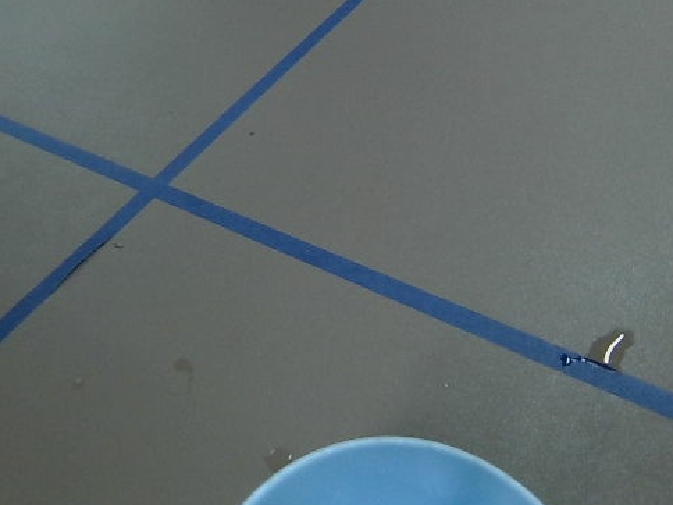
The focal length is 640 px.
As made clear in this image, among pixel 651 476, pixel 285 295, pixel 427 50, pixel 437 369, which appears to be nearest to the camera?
pixel 651 476

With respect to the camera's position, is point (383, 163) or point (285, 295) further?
point (383, 163)

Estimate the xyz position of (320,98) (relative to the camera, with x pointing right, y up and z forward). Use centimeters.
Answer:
(-0.9, 8.6, 35.7)

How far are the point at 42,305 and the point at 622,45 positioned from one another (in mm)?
332

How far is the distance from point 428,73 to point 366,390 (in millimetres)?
201

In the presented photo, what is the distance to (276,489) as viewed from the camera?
0.14 meters

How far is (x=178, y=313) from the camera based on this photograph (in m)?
0.27

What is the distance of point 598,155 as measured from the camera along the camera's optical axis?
0.31 m

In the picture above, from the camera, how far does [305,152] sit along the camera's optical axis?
0.33 m

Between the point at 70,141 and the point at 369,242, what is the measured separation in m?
0.18

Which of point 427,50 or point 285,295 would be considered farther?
point 427,50

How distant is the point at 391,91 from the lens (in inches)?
14.03

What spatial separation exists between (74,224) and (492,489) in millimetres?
245

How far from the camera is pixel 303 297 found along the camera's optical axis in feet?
0.88

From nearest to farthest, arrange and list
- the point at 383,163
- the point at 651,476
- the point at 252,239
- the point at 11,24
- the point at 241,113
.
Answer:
the point at 651,476
the point at 252,239
the point at 383,163
the point at 241,113
the point at 11,24

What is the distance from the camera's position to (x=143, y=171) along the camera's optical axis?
1.084 ft

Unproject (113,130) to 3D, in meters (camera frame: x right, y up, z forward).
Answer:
(-0.125, 0.068, 0.355)

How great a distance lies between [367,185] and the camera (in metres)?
0.31

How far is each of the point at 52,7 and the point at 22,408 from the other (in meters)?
0.33

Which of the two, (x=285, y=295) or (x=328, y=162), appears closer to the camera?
(x=285, y=295)

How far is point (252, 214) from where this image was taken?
30.3cm

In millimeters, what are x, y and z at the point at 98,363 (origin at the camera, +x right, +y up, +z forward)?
(-97, -45, 256)

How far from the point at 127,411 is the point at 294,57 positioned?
0.773 feet
